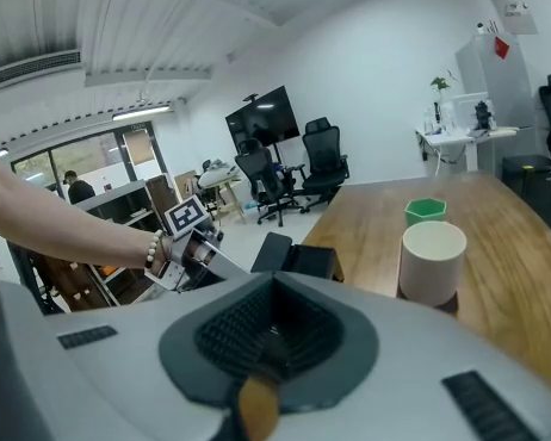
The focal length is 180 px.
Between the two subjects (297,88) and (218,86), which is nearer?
(297,88)

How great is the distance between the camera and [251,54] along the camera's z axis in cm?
201.4

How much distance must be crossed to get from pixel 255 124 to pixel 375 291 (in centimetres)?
247.1

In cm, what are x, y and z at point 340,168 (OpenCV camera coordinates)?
(79.0, -60.6, 202.5)

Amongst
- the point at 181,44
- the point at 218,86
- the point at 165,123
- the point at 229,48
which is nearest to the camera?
the point at 181,44

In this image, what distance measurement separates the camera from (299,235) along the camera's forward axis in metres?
1.843

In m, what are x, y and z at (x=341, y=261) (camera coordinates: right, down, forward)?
(0.133, 0.086, 0.356)

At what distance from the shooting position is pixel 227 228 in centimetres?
260.0

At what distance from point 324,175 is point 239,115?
5.019 feet

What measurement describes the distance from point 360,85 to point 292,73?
93.0 centimetres

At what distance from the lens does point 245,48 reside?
6.558ft

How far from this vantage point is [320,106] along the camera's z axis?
1.943 meters

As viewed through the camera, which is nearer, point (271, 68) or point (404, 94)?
point (404, 94)

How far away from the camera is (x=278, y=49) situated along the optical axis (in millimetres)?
1780

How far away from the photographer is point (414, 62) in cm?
111.2

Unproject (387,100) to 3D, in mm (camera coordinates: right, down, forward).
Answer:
(1246, -1251, 1498)

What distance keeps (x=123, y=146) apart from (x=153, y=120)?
89.9cm

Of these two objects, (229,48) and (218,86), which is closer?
(229,48)

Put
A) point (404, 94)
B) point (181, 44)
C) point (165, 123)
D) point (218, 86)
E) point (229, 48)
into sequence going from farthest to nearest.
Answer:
point (165, 123)
point (218, 86)
point (229, 48)
point (181, 44)
point (404, 94)

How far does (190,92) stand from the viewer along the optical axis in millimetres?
3133

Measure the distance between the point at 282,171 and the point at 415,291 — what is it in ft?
7.432

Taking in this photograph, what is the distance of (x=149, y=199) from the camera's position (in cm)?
139.0

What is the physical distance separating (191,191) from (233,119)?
146.0 cm
